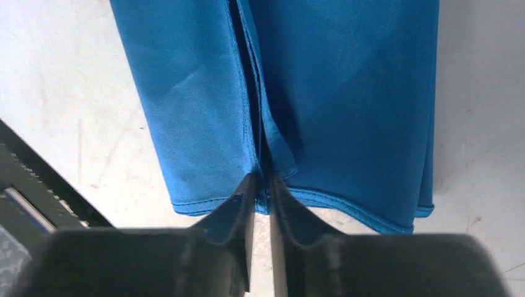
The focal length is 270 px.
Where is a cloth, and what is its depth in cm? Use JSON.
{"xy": [285, 83], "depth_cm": 13.3}
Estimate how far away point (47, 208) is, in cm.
26.9
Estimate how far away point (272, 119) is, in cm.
13.5
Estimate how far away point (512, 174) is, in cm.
12.4
